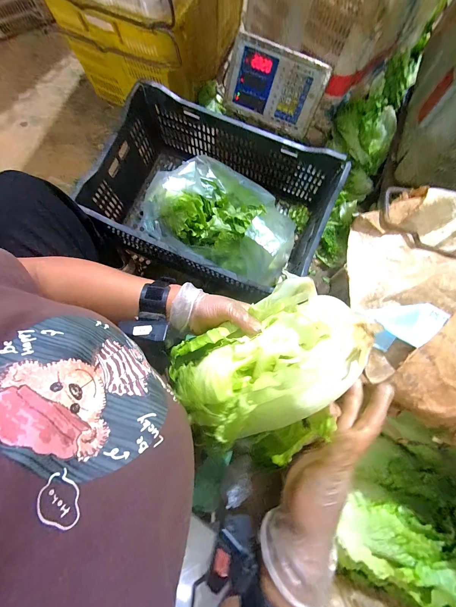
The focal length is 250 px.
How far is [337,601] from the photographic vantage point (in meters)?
0.367

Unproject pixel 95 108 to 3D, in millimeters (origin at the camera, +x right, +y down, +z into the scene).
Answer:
(-533, -783, 1005)

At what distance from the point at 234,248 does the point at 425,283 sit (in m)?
0.425

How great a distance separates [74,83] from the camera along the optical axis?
100.4 cm

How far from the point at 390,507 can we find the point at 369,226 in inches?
17.49

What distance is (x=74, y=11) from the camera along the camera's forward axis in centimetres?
68.1

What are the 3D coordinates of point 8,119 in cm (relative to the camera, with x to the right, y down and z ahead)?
(-86.5, -72.5, 98.8)

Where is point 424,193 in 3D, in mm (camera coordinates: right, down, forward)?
(309, -174, 395)

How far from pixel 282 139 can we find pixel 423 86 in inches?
19.89

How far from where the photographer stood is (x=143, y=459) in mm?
181

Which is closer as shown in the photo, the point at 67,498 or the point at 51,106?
the point at 67,498

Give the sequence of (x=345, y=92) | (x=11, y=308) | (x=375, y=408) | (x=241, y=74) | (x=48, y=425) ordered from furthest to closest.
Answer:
1. (x=345, y=92)
2. (x=241, y=74)
3. (x=375, y=408)
4. (x=11, y=308)
5. (x=48, y=425)

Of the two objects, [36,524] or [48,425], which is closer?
[36,524]

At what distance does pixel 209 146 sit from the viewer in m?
0.765

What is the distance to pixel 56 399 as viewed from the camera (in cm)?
16.7

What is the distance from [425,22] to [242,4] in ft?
2.213

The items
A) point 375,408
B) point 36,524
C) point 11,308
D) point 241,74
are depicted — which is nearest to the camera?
point 36,524

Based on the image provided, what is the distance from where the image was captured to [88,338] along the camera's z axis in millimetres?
213

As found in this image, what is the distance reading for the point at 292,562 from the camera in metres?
0.207

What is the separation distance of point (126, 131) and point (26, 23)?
0.918 meters

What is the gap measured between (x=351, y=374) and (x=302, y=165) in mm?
654

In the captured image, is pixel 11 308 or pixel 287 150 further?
pixel 287 150

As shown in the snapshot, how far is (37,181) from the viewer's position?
0.479 metres
